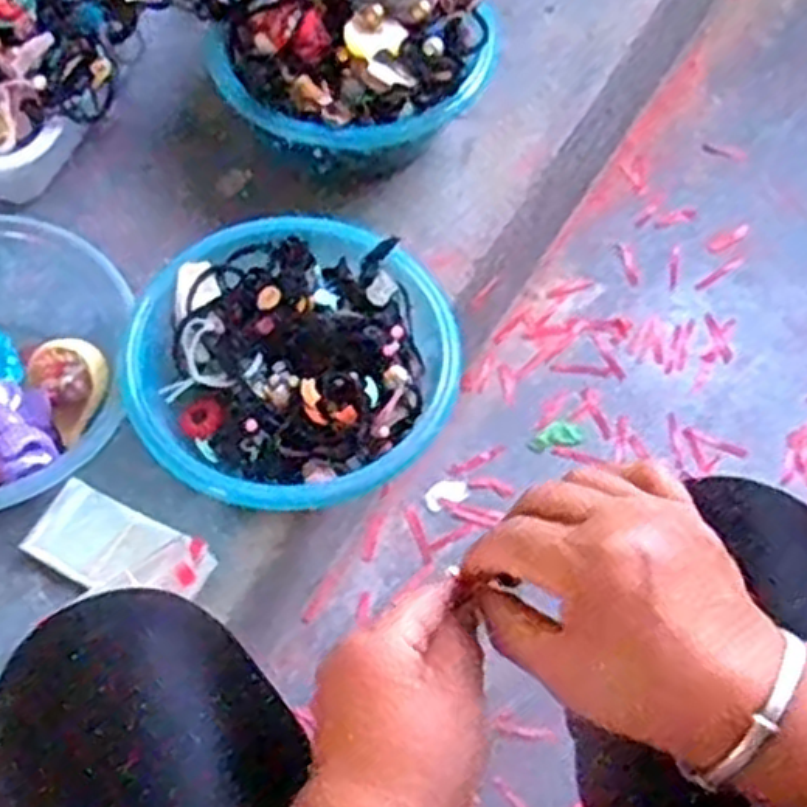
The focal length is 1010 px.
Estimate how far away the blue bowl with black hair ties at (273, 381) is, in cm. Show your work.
Edge pixels: (121, 364), (463, 364)
Actual size ≈ 24.4 cm
Size in the image = 463 − 121 = 342 px
Depth = focal length × actual size ÷ size in the image = 1010 × 24.4 ÷ 342 = 72.1 cm
